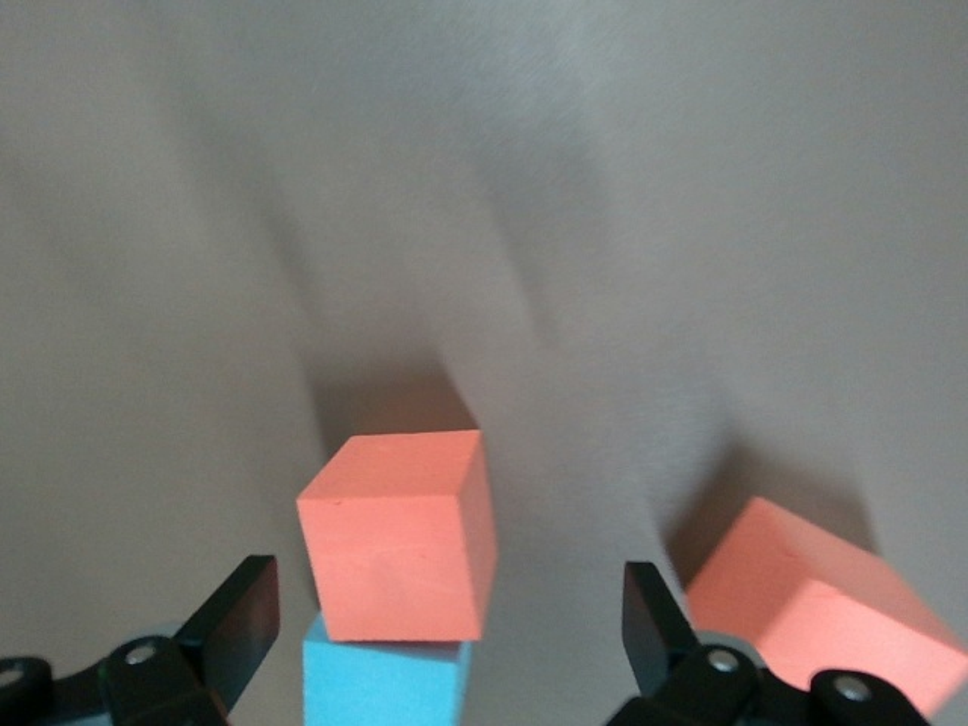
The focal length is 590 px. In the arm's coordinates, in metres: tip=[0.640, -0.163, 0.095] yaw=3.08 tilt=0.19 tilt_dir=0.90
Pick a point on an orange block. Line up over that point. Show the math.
Orange block: at (403, 534)
Spot straight below the gripper: (478, 498)
Offset right in the image ≈ -0.026 m
Offset up in the image ≈ -0.008 m
Image right, in the arm's axes = (cos(yaw), sin(yaw)) = (cos(3.08), sin(3.08)) = (-0.998, 0.062)
Image up, in the arm's axes = (-sin(yaw), cos(yaw)) = (-0.062, -0.998)
Move = offset right × image right + offset up × image up = -0.026 × (-0.998, 0.062) + (-0.008) × (-0.062, -0.998) = (0.026, 0.006) m
Goal = tip + move = (0.640, -0.163) + (0.026, 0.006) = (0.666, -0.157) m
Length of the move = √(0.026² + 0.006²) = 0.027 m
Lined up before moving (within 0.02 m)? 0.027 ≥ 0.02, so no
